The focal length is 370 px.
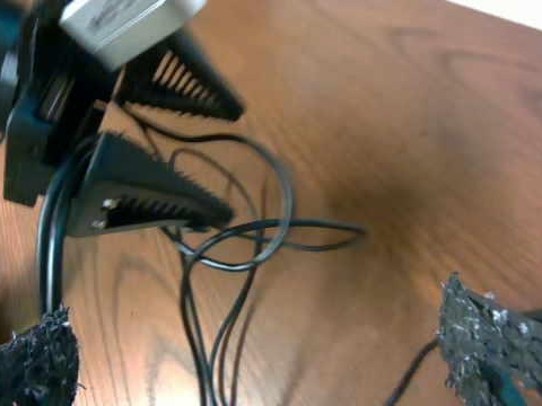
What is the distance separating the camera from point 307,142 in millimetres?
441

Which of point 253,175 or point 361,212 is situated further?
point 253,175

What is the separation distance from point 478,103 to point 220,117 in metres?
0.329

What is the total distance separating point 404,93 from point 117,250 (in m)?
0.388

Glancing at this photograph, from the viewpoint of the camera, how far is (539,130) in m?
0.384

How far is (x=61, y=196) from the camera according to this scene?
0.136 meters

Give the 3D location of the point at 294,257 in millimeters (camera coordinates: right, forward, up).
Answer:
(22, 362, -54)

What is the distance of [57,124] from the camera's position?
0.129 m

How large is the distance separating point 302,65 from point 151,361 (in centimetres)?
42.2

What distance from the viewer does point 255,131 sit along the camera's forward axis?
0.471 metres

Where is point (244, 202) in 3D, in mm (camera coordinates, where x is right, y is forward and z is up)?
(-30, 411, 1)

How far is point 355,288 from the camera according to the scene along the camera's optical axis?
333mm

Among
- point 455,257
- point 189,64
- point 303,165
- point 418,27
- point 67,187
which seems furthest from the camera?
point 418,27

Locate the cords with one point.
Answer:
(224, 254)

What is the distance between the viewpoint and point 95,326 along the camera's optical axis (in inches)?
14.36

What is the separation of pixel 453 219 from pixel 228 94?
249 millimetres

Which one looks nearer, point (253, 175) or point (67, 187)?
point (67, 187)

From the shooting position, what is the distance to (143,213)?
0.176 meters
